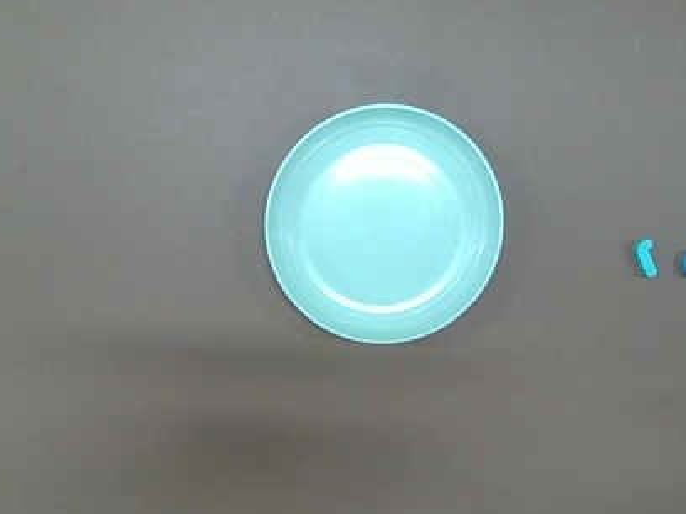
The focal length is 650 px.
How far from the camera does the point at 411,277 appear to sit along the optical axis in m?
0.571

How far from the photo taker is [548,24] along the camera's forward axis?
56.7cm

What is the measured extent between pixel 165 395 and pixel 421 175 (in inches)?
11.69

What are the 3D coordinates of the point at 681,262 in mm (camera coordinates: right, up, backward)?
(297, -6, -591)

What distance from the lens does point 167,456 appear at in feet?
1.889

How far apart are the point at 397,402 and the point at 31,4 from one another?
46.1cm

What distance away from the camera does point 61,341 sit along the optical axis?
562 millimetres

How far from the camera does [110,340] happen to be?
565 mm

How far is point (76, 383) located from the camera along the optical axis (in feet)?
1.857

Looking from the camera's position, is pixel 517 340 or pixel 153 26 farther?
pixel 517 340

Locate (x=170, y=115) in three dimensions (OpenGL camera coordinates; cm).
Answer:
(-14.6, 11.9, -55.4)

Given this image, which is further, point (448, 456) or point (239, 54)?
point (448, 456)

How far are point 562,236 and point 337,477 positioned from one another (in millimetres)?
295

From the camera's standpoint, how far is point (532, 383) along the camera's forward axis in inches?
23.31

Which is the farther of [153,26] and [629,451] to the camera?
[629,451]

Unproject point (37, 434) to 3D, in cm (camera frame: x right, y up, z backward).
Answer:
(-28.0, -16.2, -56.7)

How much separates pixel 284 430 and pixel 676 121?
0.432 meters

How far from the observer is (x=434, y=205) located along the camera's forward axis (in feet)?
1.860

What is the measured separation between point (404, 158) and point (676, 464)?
0.380 m

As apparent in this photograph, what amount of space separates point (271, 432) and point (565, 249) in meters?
0.307

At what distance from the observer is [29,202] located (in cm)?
55.2
